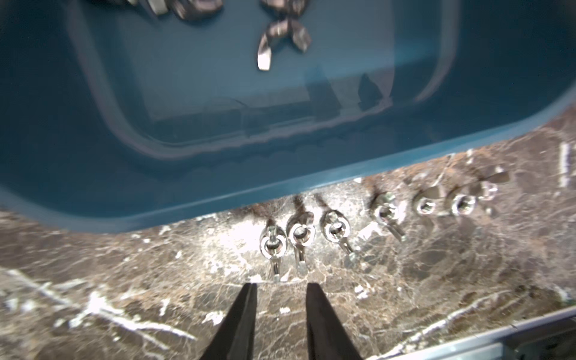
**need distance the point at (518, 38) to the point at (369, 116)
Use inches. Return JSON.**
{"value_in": 2.8}

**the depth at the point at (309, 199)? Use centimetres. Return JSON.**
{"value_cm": 14.6}

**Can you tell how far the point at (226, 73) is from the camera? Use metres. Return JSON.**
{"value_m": 0.118}

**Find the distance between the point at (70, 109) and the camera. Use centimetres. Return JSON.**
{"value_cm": 10.2}

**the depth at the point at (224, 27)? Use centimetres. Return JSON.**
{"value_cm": 11.3}

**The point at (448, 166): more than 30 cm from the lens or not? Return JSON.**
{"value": false}

